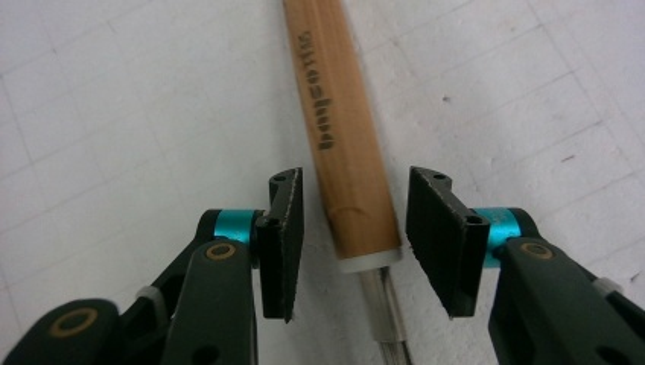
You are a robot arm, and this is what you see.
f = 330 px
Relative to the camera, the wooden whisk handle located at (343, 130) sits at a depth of 103 millimeters.
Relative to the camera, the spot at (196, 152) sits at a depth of 120 millimeters.
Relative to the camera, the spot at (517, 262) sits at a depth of 61 millimeters.
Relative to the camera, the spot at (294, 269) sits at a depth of 82 millimeters.
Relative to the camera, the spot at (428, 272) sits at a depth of 84 millimeters.
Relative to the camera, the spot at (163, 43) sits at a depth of 126 millimeters.
